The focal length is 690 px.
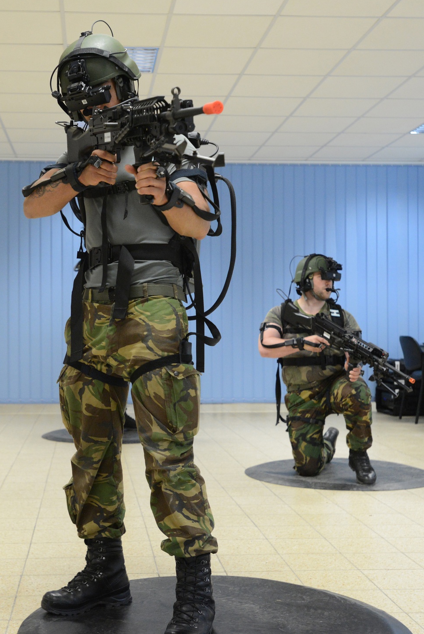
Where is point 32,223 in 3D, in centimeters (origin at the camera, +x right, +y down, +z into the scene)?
(-215, -113, 829)

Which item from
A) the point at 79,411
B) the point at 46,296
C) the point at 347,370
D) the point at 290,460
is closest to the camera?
the point at 79,411

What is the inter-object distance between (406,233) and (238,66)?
153 inches

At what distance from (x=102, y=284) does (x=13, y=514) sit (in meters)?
1.92

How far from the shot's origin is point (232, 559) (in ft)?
9.11

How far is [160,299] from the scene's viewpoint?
2074 mm

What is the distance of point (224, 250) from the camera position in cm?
843

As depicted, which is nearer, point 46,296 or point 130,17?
point 130,17

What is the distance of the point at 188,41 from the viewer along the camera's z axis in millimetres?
5118

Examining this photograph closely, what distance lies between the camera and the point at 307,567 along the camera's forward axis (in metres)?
2.68

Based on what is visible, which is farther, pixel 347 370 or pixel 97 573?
pixel 347 370

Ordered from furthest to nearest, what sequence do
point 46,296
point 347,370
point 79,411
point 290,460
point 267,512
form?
point 46,296 → point 290,460 → point 347,370 → point 267,512 → point 79,411

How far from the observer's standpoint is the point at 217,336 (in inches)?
86.0

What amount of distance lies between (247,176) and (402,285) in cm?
237

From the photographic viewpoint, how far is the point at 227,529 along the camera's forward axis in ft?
10.7

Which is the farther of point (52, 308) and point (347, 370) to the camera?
point (52, 308)

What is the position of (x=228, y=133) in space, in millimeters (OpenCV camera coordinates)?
(183, -1980, 7450)

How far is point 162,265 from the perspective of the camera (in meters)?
2.11

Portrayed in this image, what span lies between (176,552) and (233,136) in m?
6.17

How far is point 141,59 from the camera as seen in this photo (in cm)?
548

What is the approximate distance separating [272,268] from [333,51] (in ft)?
11.8

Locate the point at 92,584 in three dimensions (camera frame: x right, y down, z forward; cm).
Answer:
(-37, 84, 215)

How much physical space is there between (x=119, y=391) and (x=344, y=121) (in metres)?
5.55
